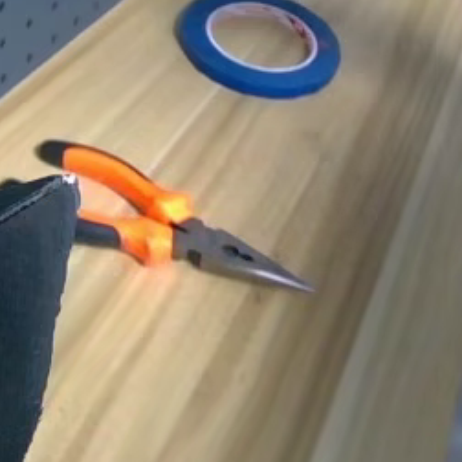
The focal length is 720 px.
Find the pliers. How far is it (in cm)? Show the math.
Position in the image: (164, 233)
Opposite edges: (152, 264), (187, 195)
Apparent size = sqrt((187 - 152)^2 + (264 - 195)^2) = 77 px
Actual size: about 3.9 cm
Depth = focal length * actual size / apparent size = 720 * 3.9 / 77 = 36.5 cm
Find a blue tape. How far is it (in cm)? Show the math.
Position in the image: (294, 81)
Opposite edges: (179, 24), (337, 63)
Apparent size = sqrt((337 - 179)^2 + (63 - 24)^2) = 163 px
Actual size: about 11.0 cm
Depth = focal length * actual size / apparent size = 720 * 11.0 / 163 = 48.6 cm
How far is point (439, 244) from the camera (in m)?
0.404
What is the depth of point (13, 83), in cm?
41.5
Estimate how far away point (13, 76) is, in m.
0.411
